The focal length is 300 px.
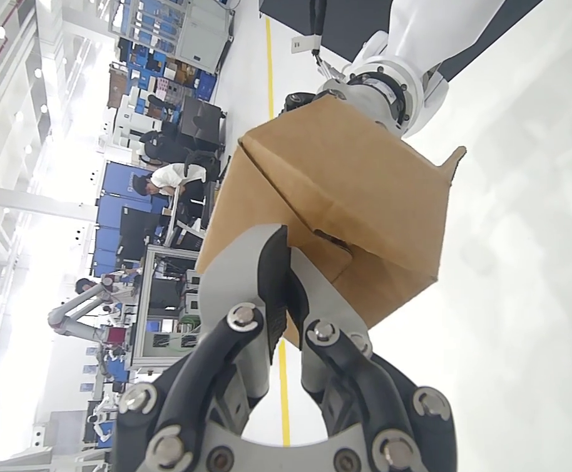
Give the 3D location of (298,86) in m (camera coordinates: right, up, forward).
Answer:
(0.108, 1.320, 2.698)

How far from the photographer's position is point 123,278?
11.042 ft

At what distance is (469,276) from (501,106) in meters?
0.269

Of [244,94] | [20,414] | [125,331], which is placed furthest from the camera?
[20,414]

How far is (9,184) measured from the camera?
277.19 inches

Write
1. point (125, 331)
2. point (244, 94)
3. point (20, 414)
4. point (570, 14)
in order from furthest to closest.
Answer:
1. point (20, 414)
2. point (244, 94)
3. point (125, 331)
4. point (570, 14)

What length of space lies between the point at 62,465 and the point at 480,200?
9.524 meters

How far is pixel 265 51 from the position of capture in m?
3.709

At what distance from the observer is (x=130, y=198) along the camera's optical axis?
7.024m

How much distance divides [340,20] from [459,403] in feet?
3.548

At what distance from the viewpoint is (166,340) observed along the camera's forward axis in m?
2.928

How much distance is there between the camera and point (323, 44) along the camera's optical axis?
1.042 meters

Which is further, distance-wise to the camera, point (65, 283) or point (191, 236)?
point (65, 283)

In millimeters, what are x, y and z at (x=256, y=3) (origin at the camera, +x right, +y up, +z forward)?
(-441, 3438, 4462)

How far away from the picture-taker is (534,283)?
38.0 centimetres

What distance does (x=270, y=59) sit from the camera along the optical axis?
11.368 feet

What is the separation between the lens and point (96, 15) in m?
7.334

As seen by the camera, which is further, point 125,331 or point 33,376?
point 33,376

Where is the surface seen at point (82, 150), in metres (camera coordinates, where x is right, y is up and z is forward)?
(-5.211, 2.192, 7.536)

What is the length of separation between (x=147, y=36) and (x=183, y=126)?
2960mm

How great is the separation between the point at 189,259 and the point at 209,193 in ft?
2.622

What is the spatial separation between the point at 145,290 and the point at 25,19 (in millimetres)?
8204

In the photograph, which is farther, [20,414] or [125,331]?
[20,414]
